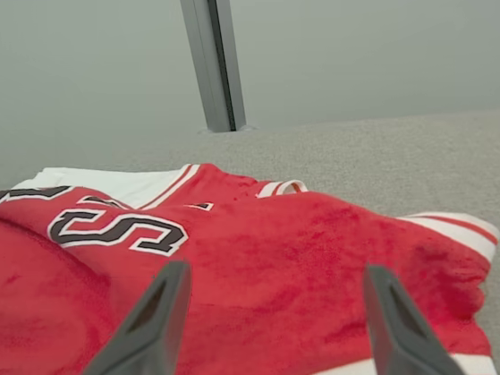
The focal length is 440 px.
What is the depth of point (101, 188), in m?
0.322
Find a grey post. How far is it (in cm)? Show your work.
Location: (207, 34)
Edges: (187, 36), (233, 26)
Apparent size = sqrt((233 - 187)^2 + (36 - 26)^2) = 47 px
Actual size ≈ 6.6 cm
Distance from the camera = focal length * actual size / apparent size = 440 * 6.6 / 47 = 61.8 cm
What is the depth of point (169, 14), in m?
0.594
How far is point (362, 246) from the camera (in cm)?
18.8
